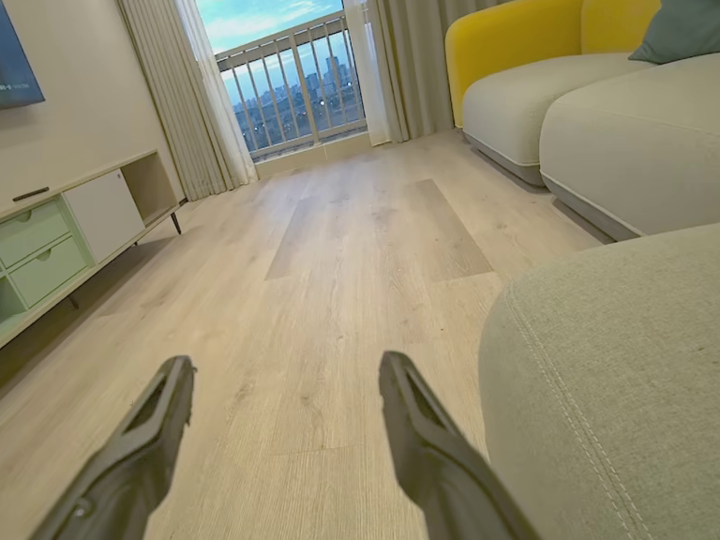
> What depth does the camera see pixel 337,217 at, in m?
Looking through the camera, pixel 337,217 is about 2.17 meters away.
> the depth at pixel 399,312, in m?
From the viewpoint of this photo, pixel 399,312 is 1.23 meters away.
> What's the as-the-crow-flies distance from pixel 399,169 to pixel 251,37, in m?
Going straight from pixel 399,169 to pixel 251,37 covers 1.87 meters.
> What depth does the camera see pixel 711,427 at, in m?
Pixel 711,427 has a depth from the camera of 0.28 meters.
